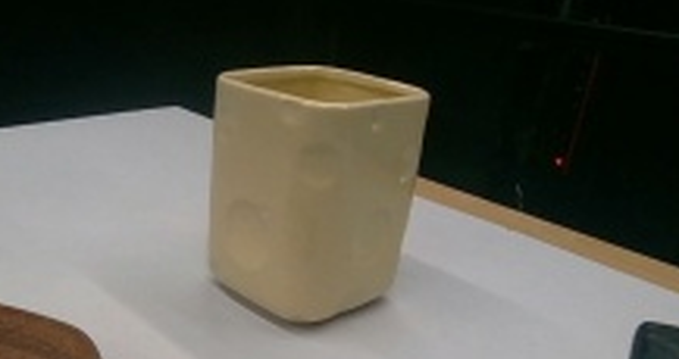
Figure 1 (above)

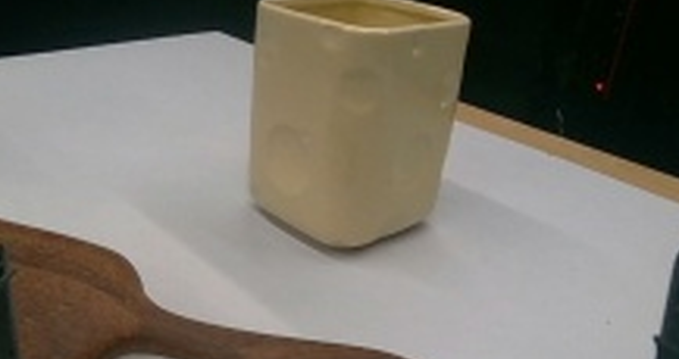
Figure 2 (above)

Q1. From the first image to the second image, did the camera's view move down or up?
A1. down

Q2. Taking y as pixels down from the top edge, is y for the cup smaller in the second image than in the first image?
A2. yes

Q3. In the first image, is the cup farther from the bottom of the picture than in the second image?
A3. no

